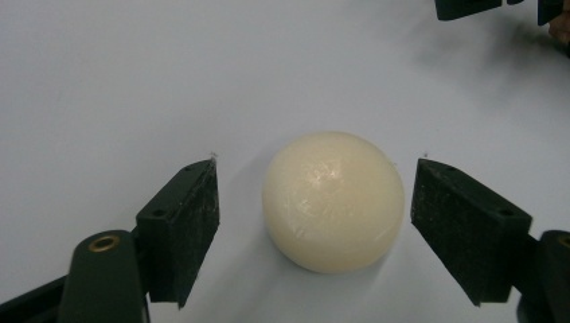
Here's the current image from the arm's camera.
Is the distance from the camera to the spot at pixel (x=12, y=158) greater than the distance to the spot at pixel (x=287, y=246)? Return a boolean.
True
What's the distance to the spot at pixel (x=127, y=22) from the camera position?
24.0cm
From the spot at pixel (x=465, y=119), how far is the spot at pixel (x=471, y=222)?
15.9cm
Determine whether the spot at pixel (x=465, y=119) is positioned at a distance of less than 42cm from the camera. Return a boolean.
True
Does the camera see the spot at pixel (x=398, y=148) at a greater distance than the spot at pixel (x=471, y=222)? Return a boolean.
True
Checking: how far is the spot at pixel (x=359, y=170) from my camera right now?
13.2cm
Q: distance between the spot at pixel (x=359, y=170) and the spot at pixel (x=127, y=22)?
23.0cm
dist the spot at pixel (x=398, y=148) to the spot at pixel (x=287, y=246)?
10.5cm
